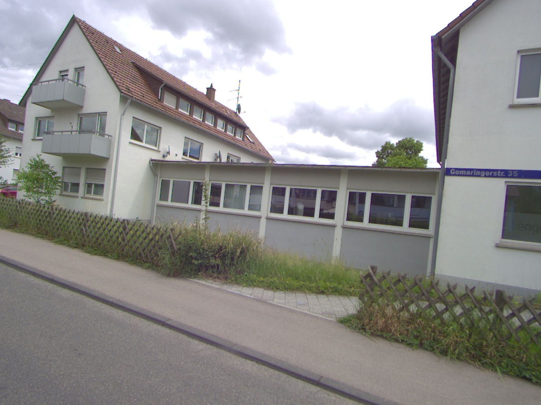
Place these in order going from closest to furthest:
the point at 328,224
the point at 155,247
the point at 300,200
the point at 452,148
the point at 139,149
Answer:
the point at 155,247 < the point at 452,148 < the point at 328,224 < the point at 139,149 < the point at 300,200

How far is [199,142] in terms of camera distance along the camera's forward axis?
22.8 meters

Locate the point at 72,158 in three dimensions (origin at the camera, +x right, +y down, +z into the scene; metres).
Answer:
(-11.12, -2.36, 18.41)

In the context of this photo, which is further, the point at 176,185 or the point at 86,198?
the point at 176,185

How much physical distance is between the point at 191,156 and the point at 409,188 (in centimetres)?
1694

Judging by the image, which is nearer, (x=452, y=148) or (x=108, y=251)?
(x=108, y=251)

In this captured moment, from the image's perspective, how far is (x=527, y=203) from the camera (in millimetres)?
11627

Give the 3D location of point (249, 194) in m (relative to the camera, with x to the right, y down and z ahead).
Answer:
(-1.07, -0.38, 16.61)

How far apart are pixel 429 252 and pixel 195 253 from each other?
9808mm

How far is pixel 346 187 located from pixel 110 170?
11.8 meters

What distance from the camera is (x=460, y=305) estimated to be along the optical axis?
620 cm

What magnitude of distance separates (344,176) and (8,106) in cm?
4990

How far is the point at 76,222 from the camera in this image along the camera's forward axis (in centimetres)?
821

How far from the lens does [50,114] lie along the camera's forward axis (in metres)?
19.7

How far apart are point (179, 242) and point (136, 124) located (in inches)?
659

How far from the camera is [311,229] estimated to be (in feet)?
48.9

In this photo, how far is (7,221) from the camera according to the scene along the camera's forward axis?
9608 mm

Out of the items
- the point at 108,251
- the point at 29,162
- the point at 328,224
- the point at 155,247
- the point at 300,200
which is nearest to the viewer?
the point at 155,247

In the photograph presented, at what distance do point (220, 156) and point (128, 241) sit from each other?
1740 centimetres

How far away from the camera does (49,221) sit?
879 cm

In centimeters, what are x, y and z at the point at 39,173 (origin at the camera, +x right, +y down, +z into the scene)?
(-1182, -142, 1667)

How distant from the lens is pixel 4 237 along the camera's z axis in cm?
797

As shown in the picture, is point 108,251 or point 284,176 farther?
point 284,176
